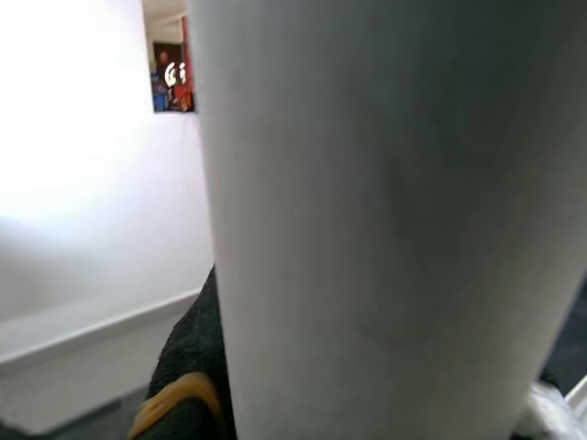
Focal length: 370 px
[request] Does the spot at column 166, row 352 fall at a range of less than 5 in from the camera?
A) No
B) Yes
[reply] B) Yes
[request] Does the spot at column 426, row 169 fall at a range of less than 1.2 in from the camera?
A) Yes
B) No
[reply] B) No
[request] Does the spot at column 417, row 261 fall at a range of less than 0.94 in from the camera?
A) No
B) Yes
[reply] A) No
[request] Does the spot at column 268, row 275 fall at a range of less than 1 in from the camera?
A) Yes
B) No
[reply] B) No
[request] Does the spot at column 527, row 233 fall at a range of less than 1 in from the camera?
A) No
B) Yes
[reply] A) No
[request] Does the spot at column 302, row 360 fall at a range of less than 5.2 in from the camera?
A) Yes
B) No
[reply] A) Yes
